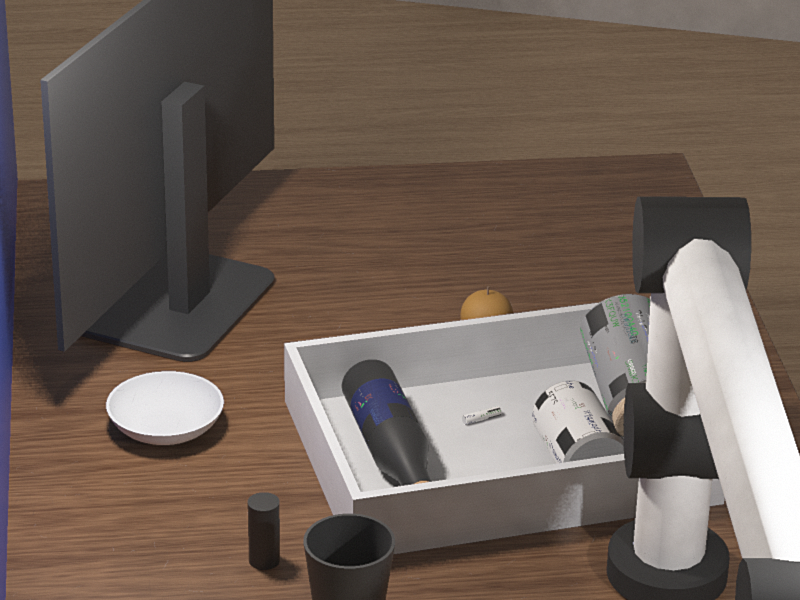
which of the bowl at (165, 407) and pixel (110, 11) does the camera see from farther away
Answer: pixel (110, 11)
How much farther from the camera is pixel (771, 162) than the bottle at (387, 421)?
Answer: 2.09 meters
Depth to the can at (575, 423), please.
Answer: 2.54 meters
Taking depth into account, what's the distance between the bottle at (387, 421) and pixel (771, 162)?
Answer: 2.24 meters
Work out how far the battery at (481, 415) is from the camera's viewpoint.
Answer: 2.66 meters
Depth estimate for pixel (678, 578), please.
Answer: 2.38 meters
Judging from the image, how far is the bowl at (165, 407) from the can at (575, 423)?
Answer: 0.46 meters
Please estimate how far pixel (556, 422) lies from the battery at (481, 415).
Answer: 0.13 meters
